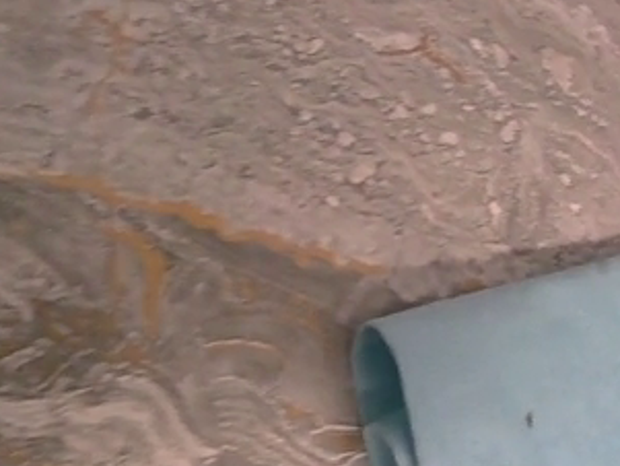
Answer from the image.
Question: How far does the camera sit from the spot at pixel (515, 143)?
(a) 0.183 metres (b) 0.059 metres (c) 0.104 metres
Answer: a

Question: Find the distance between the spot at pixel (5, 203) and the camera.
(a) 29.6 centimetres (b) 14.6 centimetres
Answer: b

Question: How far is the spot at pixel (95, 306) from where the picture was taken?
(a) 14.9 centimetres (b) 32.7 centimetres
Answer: a

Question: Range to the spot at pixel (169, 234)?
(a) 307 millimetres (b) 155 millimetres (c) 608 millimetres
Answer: b

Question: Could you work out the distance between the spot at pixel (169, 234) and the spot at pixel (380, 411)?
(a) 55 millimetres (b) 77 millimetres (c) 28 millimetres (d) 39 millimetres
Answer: a

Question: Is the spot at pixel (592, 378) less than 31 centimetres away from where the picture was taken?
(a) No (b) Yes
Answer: b

